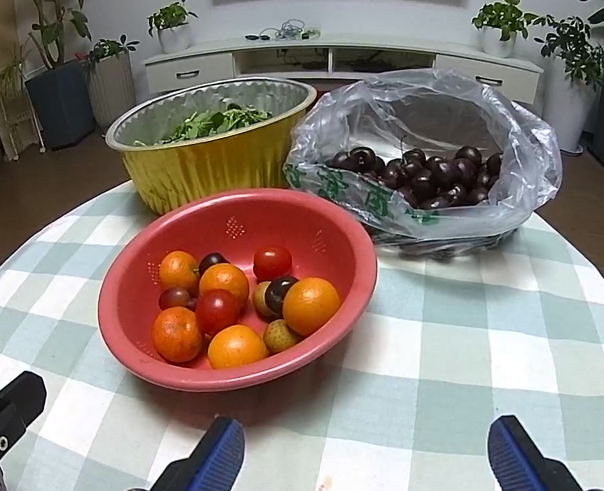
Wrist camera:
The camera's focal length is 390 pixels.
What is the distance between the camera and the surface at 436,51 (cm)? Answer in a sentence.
Relative to the camera, the surface at 436,51 sits at a depth of 161.2 cm.

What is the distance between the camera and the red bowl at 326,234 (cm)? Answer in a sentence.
Relative to the camera, the red bowl at 326,234 sits at a depth of 30.9 cm.

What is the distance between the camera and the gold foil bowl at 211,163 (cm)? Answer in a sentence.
Relative to the camera, the gold foil bowl at 211,163 sits at a depth of 36.5 cm.

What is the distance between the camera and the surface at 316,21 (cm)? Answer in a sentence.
Relative to the camera, the surface at 316,21 sits at a depth of 193.7 cm.

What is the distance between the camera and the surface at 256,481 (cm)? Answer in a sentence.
Relative to the camera, the surface at 256,481 sits at a depth of 19.6 cm.

